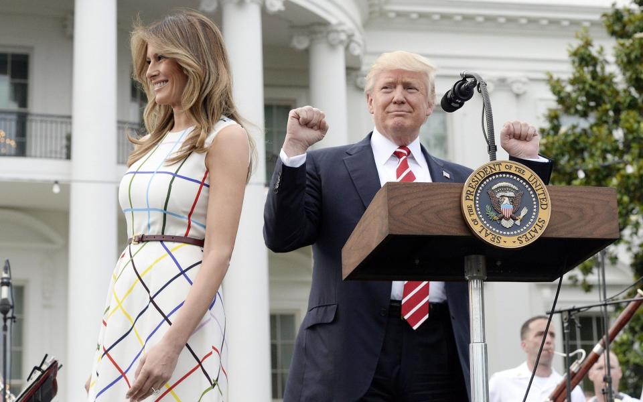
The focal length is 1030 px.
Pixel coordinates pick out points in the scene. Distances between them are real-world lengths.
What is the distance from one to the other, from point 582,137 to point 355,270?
12.3 metres

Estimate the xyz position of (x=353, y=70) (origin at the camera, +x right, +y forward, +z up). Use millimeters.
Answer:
(660, 20984, 2647)

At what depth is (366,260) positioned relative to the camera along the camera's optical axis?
2961 millimetres

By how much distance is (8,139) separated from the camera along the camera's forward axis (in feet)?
60.3

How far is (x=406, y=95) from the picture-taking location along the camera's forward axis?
385 centimetres

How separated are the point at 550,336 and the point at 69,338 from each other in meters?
8.04

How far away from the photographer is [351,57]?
2030 centimetres

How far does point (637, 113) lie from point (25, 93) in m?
11.0

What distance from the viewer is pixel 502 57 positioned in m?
21.7

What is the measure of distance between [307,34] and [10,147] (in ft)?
18.8

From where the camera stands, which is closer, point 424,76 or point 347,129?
point 424,76

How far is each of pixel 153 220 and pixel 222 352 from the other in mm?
476

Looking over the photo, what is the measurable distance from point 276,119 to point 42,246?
5325 millimetres

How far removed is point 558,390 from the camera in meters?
8.14

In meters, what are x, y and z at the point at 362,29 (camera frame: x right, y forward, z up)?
(0.82, 20.66, 3.42)

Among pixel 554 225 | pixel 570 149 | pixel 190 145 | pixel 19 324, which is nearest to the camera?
pixel 554 225

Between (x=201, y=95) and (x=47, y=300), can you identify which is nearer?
(x=201, y=95)

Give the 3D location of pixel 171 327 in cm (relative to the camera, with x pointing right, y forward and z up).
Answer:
(-45, 309, -38)

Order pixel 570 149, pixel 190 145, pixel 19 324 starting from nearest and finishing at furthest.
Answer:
pixel 190 145 → pixel 570 149 → pixel 19 324

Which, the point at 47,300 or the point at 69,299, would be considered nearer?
the point at 69,299

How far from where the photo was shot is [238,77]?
55.6ft

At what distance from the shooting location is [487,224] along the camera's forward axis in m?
2.73

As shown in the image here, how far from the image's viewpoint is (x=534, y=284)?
820 inches
